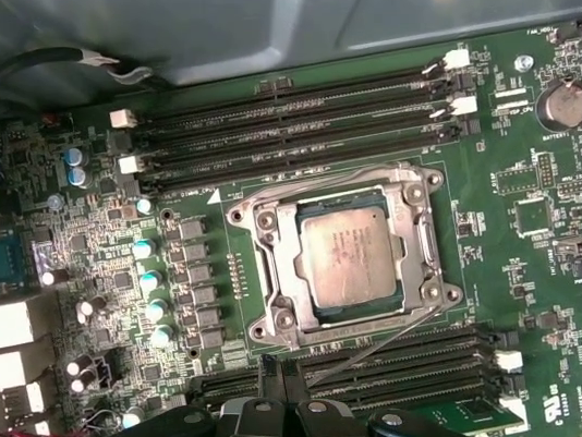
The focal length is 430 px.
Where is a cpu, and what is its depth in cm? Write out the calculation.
Position in the image: (351, 255)
Endpoints: (336, 211), (358, 303)
Span in the image = sqrt((358 - 336)**2 + (303 - 211)**2) = 95 px
Real span ~ 4.4 cm
Distance from the camera = focal length * real span / span in the image = 430 * 4.4 / 95 = 19.9 cm
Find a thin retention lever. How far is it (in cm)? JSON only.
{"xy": [365, 354], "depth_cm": 20.6}
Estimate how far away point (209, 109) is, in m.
0.20
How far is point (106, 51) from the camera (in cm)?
16.3
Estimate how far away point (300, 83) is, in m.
0.20
